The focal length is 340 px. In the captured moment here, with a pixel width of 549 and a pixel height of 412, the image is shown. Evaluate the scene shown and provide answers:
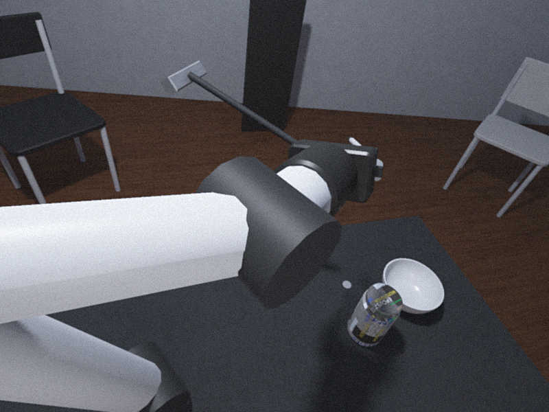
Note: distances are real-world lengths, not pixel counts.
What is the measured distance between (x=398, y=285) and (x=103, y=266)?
701 mm

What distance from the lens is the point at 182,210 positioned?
0.209 m

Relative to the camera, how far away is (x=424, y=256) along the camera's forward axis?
838mm

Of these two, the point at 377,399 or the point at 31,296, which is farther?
the point at 377,399

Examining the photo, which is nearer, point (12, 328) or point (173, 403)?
point (12, 328)

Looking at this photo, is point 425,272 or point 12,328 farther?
point 425,272

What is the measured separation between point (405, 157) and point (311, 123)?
812mm

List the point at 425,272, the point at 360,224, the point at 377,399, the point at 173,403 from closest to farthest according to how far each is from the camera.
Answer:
the point at 173,403
the point at 377,399
the point at 425,272
the point at 360,224

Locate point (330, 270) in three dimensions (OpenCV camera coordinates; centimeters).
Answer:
(12.7, 14.6, 77.0)

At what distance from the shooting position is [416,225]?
91.6 centimetres

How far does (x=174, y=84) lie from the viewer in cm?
54.2

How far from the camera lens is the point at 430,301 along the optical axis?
28.23 inches

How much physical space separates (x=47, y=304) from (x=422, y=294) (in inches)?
28.87

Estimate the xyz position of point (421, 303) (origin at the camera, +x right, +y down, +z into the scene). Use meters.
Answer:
(0.316, 0.210, 0.726)

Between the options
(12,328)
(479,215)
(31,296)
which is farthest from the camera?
(479,215)

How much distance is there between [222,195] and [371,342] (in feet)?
1.717

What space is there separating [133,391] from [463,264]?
6.579ft

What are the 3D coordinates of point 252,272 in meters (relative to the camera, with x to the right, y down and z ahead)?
(-0.015, 0.044, 0.220)

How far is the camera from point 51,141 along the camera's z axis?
153.9 centimetres

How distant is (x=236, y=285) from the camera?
71.0cm

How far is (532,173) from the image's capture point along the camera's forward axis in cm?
204.2

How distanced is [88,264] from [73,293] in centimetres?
1.8

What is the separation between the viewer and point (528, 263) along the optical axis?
6.603ft
